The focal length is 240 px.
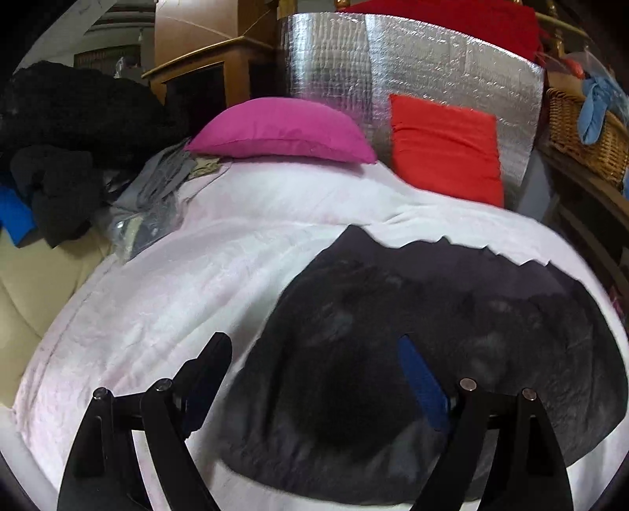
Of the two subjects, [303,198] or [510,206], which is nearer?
[303,198]

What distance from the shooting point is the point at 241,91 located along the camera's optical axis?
0.590 meters

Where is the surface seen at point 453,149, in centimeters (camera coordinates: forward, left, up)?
(57.7, -42.4, 36.4)

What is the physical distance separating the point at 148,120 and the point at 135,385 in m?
0.516

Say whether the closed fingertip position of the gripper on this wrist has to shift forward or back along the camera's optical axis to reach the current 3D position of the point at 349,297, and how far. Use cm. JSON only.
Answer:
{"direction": "forward", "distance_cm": 9.0}

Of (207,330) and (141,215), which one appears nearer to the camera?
(207,330)

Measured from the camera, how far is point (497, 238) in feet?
1.301

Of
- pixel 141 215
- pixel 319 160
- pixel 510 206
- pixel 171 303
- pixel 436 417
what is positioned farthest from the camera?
pixel 510 206

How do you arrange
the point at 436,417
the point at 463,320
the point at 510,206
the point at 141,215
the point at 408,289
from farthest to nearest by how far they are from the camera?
1. the point at 510,206
2. the point at 141,215
3. the point at 408,289
4. the point at 463,320
5. the point at 436,417

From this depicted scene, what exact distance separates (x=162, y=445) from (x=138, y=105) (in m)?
0.609

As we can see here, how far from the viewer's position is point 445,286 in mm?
244

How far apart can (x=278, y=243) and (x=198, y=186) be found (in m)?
0.268

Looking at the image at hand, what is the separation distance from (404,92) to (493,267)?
699 mm

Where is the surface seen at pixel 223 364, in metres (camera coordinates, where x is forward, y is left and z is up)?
(0.094, 0.039, -0.042)

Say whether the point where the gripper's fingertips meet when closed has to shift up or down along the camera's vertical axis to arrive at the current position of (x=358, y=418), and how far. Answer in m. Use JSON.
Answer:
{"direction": "down", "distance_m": 0.067}

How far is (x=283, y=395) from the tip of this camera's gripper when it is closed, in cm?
6.1

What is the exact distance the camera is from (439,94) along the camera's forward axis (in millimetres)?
587

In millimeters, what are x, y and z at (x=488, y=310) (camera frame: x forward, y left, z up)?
(199, -181, -43)

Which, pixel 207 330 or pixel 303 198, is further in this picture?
pixel 303 198

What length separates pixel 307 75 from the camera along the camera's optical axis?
26.22 inches

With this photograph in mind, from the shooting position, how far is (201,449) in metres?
0.150

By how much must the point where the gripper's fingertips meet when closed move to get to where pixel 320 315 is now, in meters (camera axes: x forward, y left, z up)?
(0.076, -0.007, -0.005)

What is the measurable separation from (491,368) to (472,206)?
51.0cm

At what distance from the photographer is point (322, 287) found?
232mm

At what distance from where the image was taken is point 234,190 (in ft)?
1.585

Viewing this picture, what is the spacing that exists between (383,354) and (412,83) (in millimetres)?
871

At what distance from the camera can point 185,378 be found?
71 millimetres
